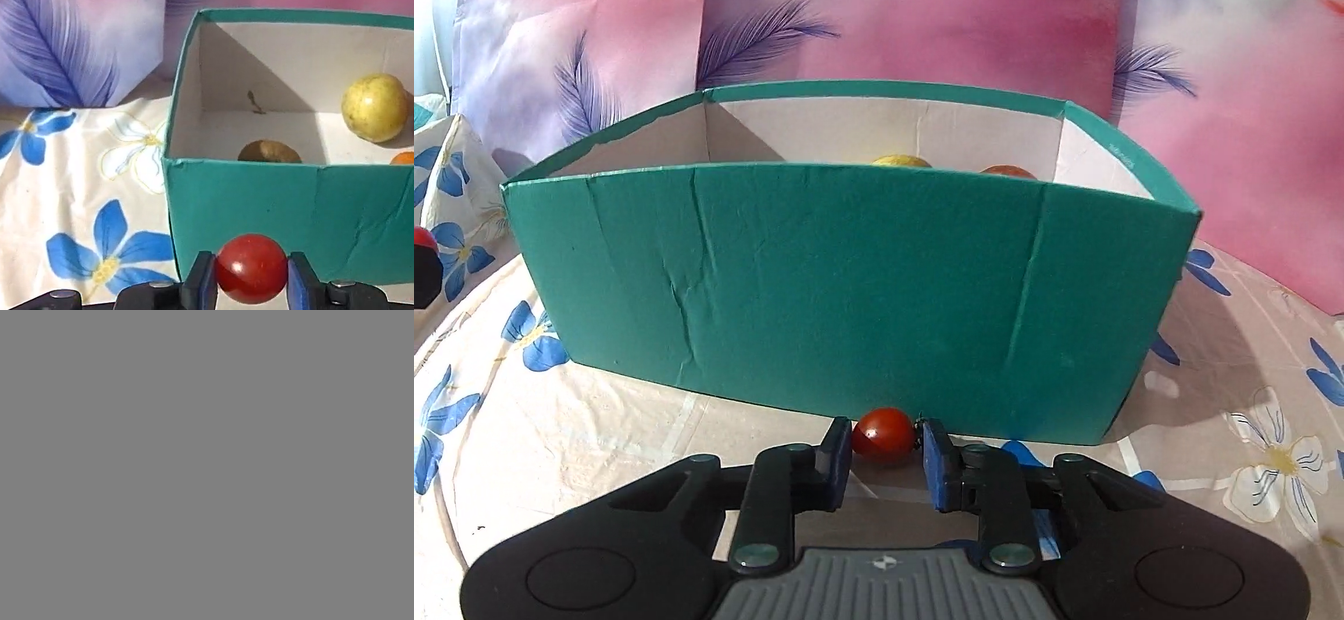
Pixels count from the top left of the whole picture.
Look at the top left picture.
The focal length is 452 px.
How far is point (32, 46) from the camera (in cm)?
40.5
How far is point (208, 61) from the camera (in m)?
0.407
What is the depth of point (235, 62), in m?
0.410
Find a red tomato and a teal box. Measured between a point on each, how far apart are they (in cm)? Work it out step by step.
Red tomato: pixel (250, 269), depth ≈ 12.8 cm
Teal box: pixel (368, 209), depth ≈ 23.6 cm
Offset in the image plane ≈ 6.4 cm
Depth offset = 23.6 − 12.8 = 10.8 cm
Distance = √(offset in the image plane² + depth offset²) = √(6.4² + 10.8²) = 12.6 cm
